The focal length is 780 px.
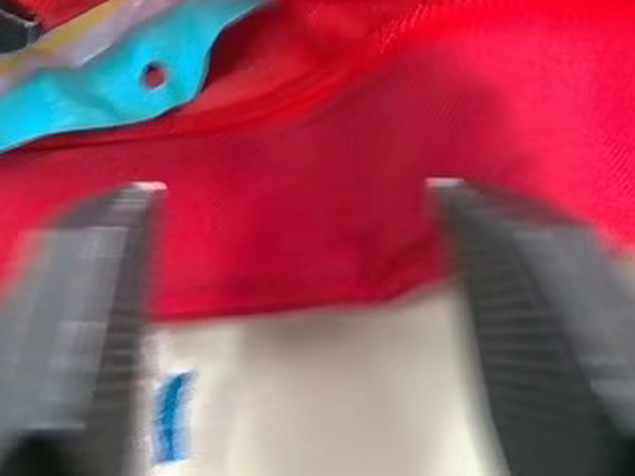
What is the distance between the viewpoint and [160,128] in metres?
0.13

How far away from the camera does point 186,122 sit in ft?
0.44

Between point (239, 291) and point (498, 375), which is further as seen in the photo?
point (239, 291)

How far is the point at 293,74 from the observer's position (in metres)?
0.13

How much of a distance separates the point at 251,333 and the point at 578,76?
59 millimetres

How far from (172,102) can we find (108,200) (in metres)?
0.04

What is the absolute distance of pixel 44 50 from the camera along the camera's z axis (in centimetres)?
13.1

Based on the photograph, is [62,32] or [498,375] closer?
[498,375]

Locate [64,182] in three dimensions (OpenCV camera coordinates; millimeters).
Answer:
(-44, -10, 130)

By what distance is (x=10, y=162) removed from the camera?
13.3 centimetres

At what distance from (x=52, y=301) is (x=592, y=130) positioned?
0.08 metres

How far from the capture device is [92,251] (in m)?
0.07

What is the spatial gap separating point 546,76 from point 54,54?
0.08m

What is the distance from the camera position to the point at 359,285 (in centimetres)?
11.7

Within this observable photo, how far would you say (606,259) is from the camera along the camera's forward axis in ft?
0.26

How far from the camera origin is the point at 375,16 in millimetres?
122

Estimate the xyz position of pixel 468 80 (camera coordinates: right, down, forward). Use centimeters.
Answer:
(2.1, -2.2, 11.1)

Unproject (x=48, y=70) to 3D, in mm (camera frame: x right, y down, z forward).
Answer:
(-47, -29, 130)

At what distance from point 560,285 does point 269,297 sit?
53 mm

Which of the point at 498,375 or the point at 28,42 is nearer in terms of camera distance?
the point at 498,375
